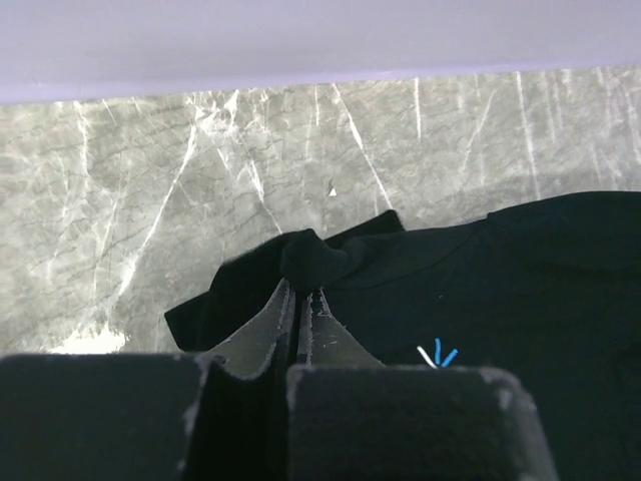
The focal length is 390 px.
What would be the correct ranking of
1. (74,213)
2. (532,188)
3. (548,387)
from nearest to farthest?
(74,213)
(548,387)
(532,188)

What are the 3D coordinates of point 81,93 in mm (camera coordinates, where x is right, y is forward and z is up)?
(-154, 251, 97)

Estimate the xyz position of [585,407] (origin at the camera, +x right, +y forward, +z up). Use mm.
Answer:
(244, 355, -151)

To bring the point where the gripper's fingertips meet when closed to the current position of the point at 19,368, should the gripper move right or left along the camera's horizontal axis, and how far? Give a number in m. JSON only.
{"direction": "left", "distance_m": 0.020}

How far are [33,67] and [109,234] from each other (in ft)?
0.371

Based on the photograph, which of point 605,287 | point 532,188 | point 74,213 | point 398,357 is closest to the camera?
point 74,213

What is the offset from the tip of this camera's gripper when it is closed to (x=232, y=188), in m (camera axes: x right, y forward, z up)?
(-0.056, 0.130, 0.056)

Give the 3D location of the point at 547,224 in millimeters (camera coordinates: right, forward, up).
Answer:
(207, 353, 16)

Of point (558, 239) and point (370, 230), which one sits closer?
point (370, 230)

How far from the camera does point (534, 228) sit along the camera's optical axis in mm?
351

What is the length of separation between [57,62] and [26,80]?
2.2 cm

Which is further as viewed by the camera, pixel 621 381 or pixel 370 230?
pixel 621 381

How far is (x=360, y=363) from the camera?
0.076 m

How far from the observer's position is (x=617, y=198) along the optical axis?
0.367 metres

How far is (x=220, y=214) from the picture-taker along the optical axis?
27.3 cm

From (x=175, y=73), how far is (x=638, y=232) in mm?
425

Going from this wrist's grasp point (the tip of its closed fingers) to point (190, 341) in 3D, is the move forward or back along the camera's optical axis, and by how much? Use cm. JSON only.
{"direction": "forward", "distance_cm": 10.2}

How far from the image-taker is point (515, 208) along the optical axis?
0.362m

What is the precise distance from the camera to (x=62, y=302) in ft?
0.742

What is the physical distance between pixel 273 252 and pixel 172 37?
151 millimetres

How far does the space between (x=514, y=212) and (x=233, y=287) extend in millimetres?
261

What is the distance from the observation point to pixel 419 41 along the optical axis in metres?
0.328

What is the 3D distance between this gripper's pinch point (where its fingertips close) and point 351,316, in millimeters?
166

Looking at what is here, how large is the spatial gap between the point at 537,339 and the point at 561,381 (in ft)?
0.150

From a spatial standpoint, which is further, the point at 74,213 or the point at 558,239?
the point at 558,239

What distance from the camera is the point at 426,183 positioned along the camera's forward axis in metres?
0.352

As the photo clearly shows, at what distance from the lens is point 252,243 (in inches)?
10.96
